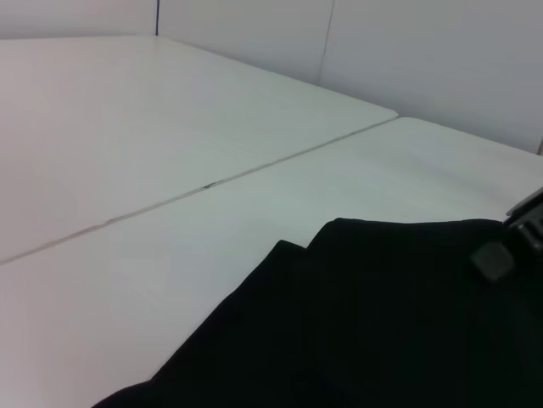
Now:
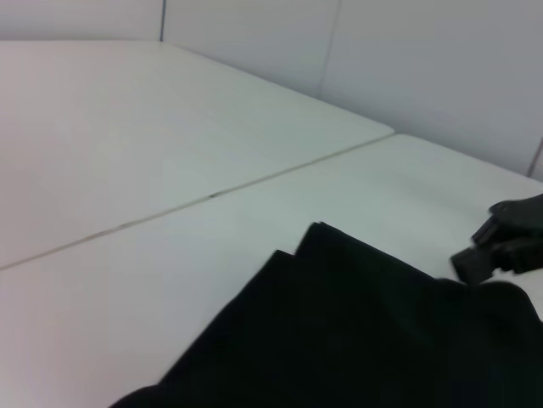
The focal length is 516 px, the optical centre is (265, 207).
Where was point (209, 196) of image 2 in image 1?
[208, 186]
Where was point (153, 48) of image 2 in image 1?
[148, 43]
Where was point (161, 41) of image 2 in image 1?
[156, 35]
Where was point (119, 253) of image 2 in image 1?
[113, 247]
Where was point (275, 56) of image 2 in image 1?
[272, 44]
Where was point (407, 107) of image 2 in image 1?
[410, 89]
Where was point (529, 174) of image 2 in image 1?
[540, 152]
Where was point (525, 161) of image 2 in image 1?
[535, 138]
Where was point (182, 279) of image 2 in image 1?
[180, 270]
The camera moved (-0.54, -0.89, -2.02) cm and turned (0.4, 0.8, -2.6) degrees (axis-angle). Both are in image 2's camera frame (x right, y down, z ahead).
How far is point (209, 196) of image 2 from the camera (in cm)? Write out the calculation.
In image 1: (208, 186)
Lens distortion: small
With the camera's turn undone = (208, 186) rotated by (-0.4, -0.8, 2.6) degrees = (202, 187)
Shift in y = 187 - 196 = -9 px, too small to triangulate
Estimated depth ≈ 51.0 cm
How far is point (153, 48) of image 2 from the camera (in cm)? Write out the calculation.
In image 1: (148, 43)
Lens distortion: small
With the camera's turn undone = (148, 43) rotated by (-0.4, -0.8, 2.6) degrees = (148, 41)
Shift in y = 41 - 48 = -7 px, too small to triangulate
Estimated depth ≈ 105.7 cm
